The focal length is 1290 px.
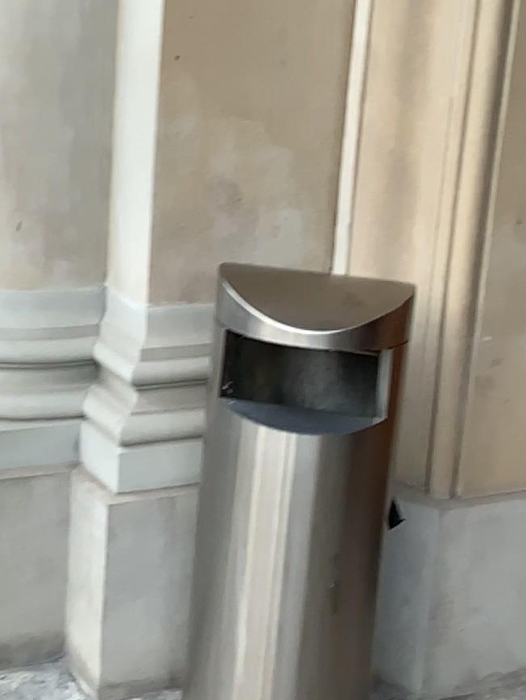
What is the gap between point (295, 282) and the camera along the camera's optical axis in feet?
8.19

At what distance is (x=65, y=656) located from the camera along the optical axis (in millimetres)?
3008

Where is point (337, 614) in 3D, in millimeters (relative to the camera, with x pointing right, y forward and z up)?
(151, 2708, -542)

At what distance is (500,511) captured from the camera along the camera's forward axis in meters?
3.08

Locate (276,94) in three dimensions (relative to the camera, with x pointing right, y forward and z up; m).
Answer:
(0.03, 2.92, 0.58)

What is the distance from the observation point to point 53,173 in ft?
9.60

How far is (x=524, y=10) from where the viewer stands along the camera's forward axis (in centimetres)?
275

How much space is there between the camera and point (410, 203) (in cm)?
288

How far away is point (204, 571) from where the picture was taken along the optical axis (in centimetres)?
297

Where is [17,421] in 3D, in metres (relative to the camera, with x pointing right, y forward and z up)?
(-0.57, 2.95, -0.16)

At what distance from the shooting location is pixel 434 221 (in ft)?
9.33

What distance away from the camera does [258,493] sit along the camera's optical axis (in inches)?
98.7
